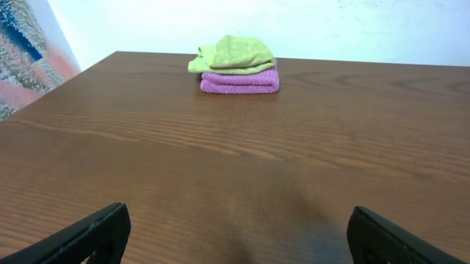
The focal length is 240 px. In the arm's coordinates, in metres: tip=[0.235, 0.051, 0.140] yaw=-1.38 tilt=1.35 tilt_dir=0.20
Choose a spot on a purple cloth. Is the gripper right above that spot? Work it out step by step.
Purple cloth: pixel (260, 83)
Going straight down, the gripper lands: below the image
Error right in the image ≈ 0.037 m
Error up in the image ≈ 0.348 m
Image right, in the arm's axes = (cos(yaw), sin(yaw)) = (cos(-1.38), sin(-1.38)) = (0.190, -0.982)
Image up, in the arm's axes = (-sin(yaw), cos(yaw)) = (0.982, 0.190)
Move = error right × image right + error up × image up = 0.037 × (0.190, -0.982) + 0.348 × (0.982, 0.190) = (0.349, 0.030) m
Target = tip + move = (0.235, 0.051) + (0.349, 0.030) = (0.584, 0.081) m
Length of the move = √(0.349² + 0.030²) = 0.350 m
Lined up (within 0.02 m)? 0.350 ≥ 0.02, so no
